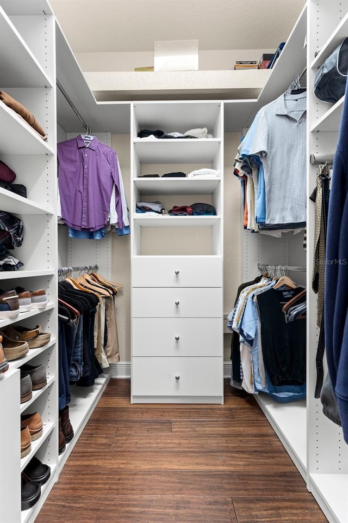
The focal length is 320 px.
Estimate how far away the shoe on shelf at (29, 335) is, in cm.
130.2
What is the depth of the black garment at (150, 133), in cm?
239.6
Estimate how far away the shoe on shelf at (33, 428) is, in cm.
128.3
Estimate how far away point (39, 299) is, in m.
1.303
